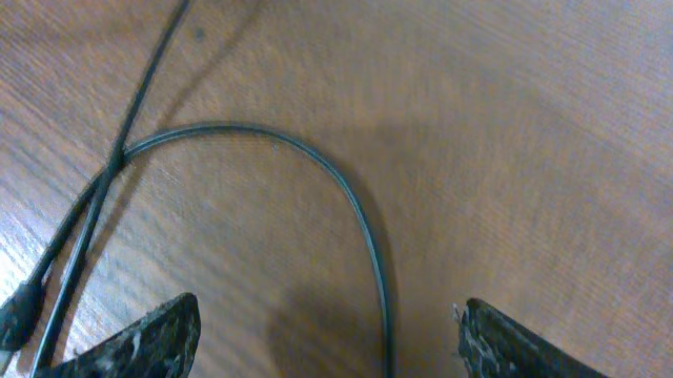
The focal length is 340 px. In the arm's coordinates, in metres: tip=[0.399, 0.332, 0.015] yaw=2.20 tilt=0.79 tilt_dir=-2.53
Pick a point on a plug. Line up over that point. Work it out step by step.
Plug: pixel (22, 306)
Spot straight below the gripper: (332, 314)
Offset right in the image ≈ -0.103 m
Offset up in the image ≈ 0.001 m
Image right, in the arm's axes = (cos(yaw), sin(yaw)) = (cos(2.20), sin(2.20)) = (-0.589, 0.808)
Image up, in the arm's axes = (-sin(yaw), cos(yaw)) = (-0.808, -0.589)
Move = offset right × image right + offset up × image up = -0.103 × (-0.589, 0.808) + 0.001 × (-0.808, -0.589) = (0.060, -0.084) m
New position = tip + move = (0.399, 0.332) + (0.060, -0.084) = (0.459, 0.248) m
Distance to move = √(0.060² + (-0.084)²) = 0.103 m
Already lined up (within 0.02 m)? 0.103 ≥ 0.02, so no
